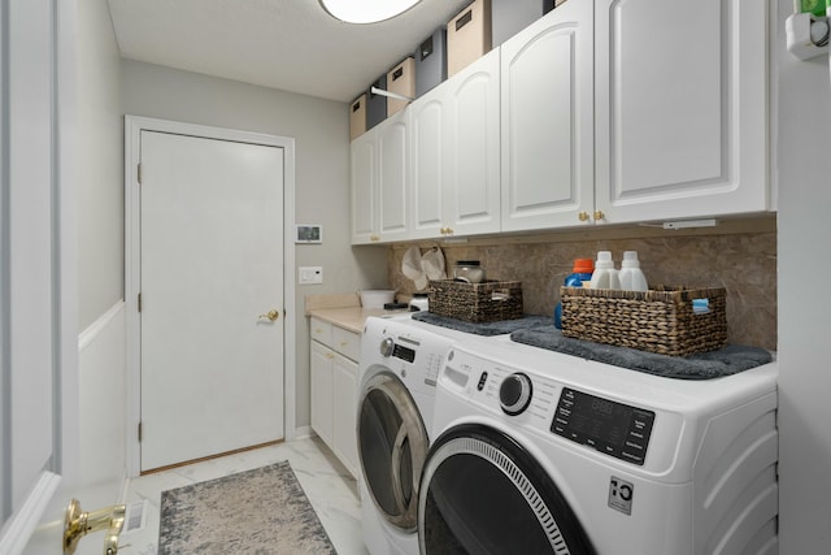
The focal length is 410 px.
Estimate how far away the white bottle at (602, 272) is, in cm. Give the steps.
Endpoints: (604, 250), (604, 289)
Physical span ≈ 11.8 cm
Apparent span = 289 − 250 = 39 px
Distance = focal length × physical span / apparent span = 410 × 11.8 / 39 = 124.1 cm
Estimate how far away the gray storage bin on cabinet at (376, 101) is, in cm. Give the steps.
Endpoints: (384, 74), (368, 130)
Physical span ≈ 36.9 cm
Apparent span = √((384 − 368)² + (130 − 74)²) = 58 px
Distance = focal length × physical span / apparent span = 410 × 36.9 / 58 = 260.8 cm
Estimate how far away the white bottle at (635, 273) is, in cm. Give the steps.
Endpoints: (626, 250), (635, 291)
Physical span ≈ 12.2 cm
Apparent span = √((635 − 626)² + (291 − 250)²) = 42 px
Distance = focal length × physical span / apparent span = 410 × 12.2 / 42 = 119.1 cm
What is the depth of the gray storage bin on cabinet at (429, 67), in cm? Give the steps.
Endpoints: (443, 28), (416, 97)
Physical span ≈ 37.5 cm
Apparent span = √((443 − 416)² + (97 − 28)²) = 74 px
Distance = focal length × physical span / apparent span = 410 × 37.5 / 74 = 207.8 cm
